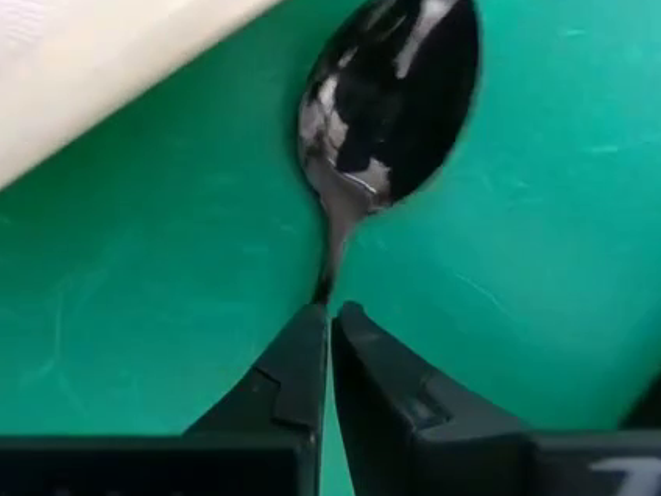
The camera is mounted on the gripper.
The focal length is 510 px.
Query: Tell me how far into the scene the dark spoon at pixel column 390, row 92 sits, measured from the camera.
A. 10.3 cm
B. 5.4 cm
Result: A. 10.3 cm
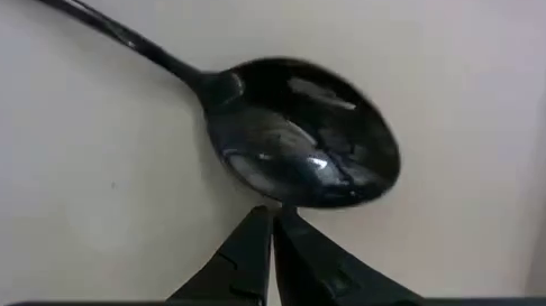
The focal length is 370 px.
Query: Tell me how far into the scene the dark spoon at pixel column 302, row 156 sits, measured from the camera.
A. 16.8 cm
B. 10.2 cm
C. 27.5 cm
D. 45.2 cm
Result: B. 10.2 cm
